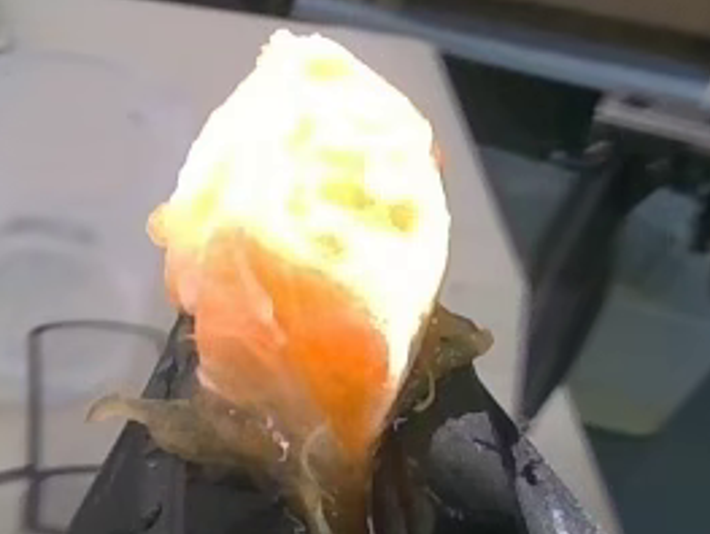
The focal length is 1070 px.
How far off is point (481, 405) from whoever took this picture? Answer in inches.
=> Around 3.1 in.
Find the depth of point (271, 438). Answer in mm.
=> Point (271, 438) sits about 73 mm away.
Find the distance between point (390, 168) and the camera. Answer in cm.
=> Depth: 8.3 cm.
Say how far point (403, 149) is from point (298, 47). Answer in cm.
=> I get 1.5 cm.
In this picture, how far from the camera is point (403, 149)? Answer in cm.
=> Roughly 8.5 cm from the viewpoint.
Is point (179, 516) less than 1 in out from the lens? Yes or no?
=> No.
